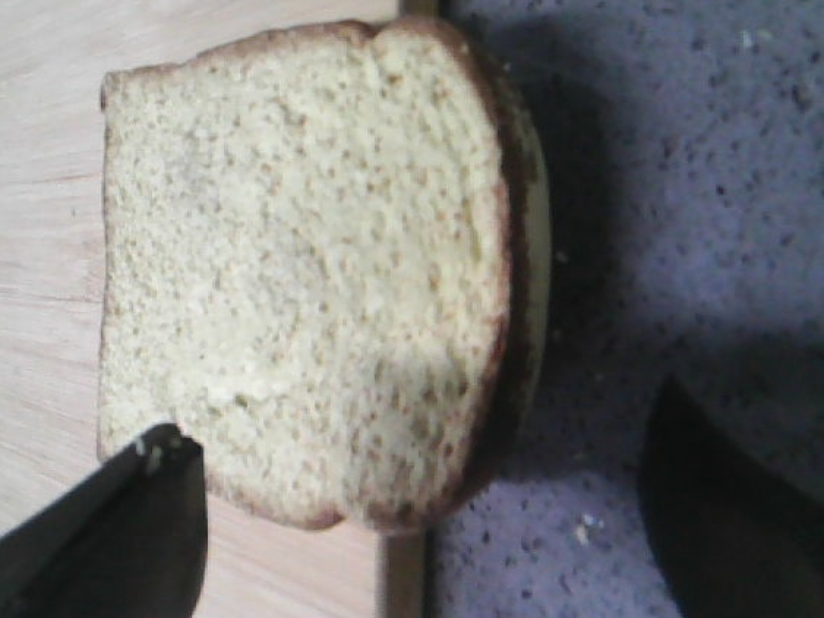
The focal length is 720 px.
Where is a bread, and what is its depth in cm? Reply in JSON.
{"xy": [327, 224], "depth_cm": 15.9}
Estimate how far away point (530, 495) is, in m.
0.163
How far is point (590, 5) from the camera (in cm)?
15.9
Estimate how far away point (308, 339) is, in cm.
16.2
